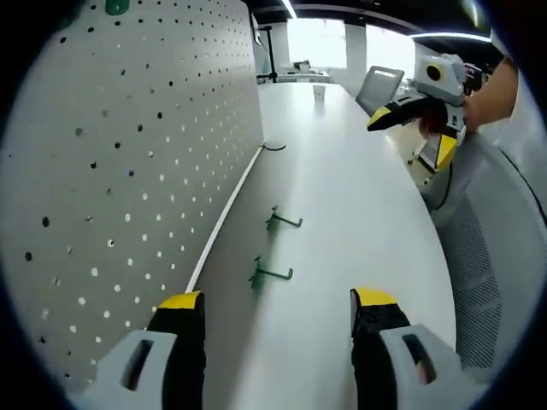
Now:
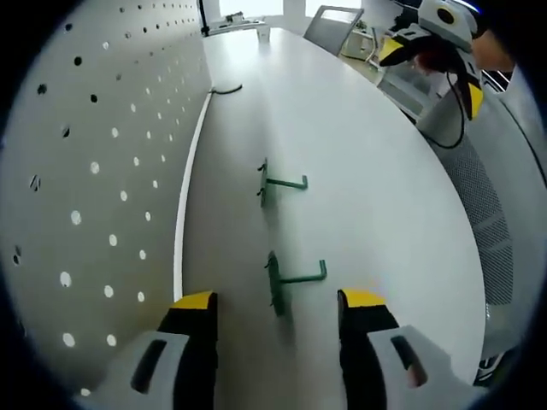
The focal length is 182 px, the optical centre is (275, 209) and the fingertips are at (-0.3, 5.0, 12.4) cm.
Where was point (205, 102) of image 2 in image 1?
[255, 154]
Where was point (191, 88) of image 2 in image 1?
[243, 135]
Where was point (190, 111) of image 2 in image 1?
[240, 160]
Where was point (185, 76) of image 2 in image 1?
[240, 121]
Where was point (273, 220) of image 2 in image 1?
[271, 239]
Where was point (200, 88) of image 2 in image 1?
[252, 138]
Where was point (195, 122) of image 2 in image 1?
[242, 170]
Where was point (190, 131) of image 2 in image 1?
[235, 176]
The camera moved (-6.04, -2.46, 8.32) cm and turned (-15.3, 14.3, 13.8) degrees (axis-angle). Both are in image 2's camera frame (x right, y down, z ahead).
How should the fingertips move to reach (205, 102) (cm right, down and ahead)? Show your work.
Match in image 1: (255, 154)
Lens distortion: too large to triangulate
Depth by eye: about 23.4 cm
Right of the camera: about -11.1 cm
Down from the camera: about -16.9 cm
From the fingertips = (right, down, depth) - fingertips = (-11.1, -16.9, 23.4) - (-0.3, 5.0, 12.4) = (-10.8, -21.9, 11.0) cm
Would closing now pinch that exact spot? no
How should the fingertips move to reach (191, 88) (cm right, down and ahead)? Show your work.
Match in image 1: (243, 135)
Lens distortion: too large to triangulate
Depth by eye: about 17.1 cm
Right of the camera: about -10.6 cm
Down from the camera: about -15.1 cm
From the fingertips = (right, down, depth) - fingertips = (-10.6, -15.1, 17.1) - (-0.3, 5.0, 12.4) = (-10.3, -20.1, 4.7) cm
Would closing now pinch that exact spot? no
